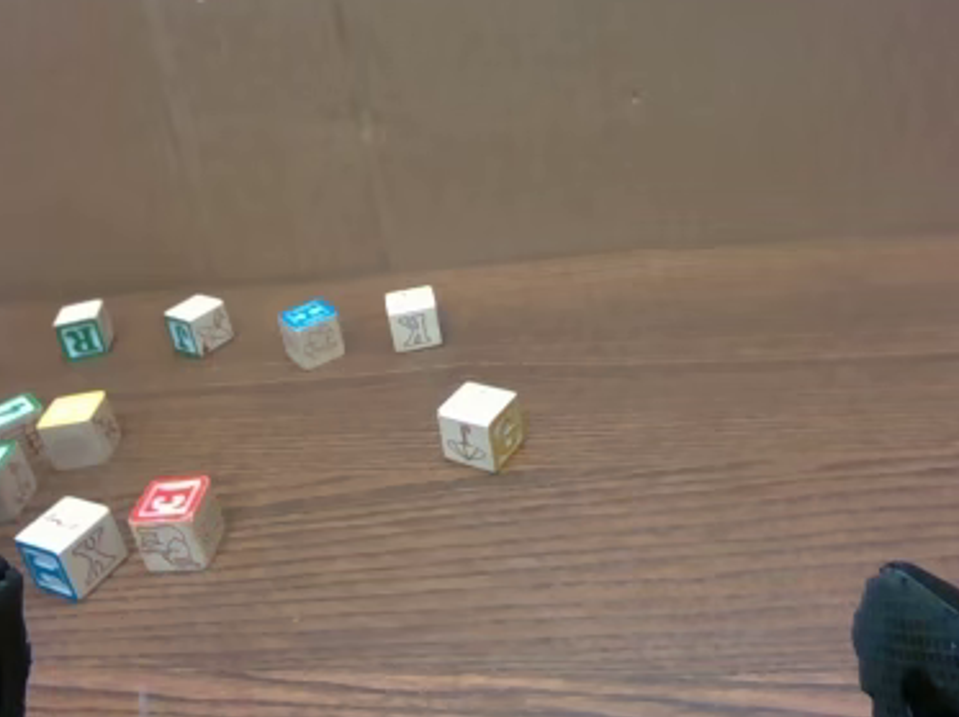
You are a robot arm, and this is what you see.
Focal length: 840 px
If I add a logo on one half, which half makes it overlap the letter cube at x=70, y=546, right or left?
left
Which half of the picture would contain the letter cube at x=70, y=546, right or left, after a flip that keeps the top and bottom edges where they are?
right
